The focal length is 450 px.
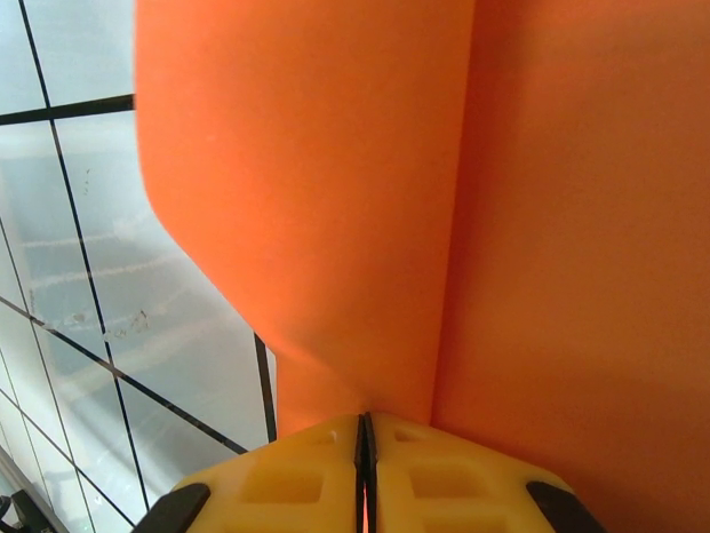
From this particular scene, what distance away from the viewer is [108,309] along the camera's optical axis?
17.0 cm

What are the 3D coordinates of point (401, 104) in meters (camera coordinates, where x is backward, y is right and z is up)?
(-0.068, 0.007, 0.024)

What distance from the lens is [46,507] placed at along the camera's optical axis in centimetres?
38.7

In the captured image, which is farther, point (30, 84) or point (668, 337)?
point (30, 84)

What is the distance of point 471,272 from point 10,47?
0.598 ft

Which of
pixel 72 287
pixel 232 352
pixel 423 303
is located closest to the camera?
pixel 423 303

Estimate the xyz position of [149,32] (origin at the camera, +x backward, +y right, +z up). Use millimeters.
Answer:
(-101, -46, 52)

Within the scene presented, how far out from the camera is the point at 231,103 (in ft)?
0.289

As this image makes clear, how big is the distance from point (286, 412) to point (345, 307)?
4.0 centimetres

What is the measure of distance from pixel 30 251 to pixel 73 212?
6.9 cm

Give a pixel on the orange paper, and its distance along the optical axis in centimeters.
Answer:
(334, 161), 7.8 centimeters

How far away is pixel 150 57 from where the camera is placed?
10.3 centimetres

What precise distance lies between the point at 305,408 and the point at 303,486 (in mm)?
35

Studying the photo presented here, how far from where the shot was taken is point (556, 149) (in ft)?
0.191

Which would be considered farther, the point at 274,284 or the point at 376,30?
the point at 274,284

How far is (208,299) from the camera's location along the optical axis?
122mm

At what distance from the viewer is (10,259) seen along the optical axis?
0.237 metres

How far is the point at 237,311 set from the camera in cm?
11.5
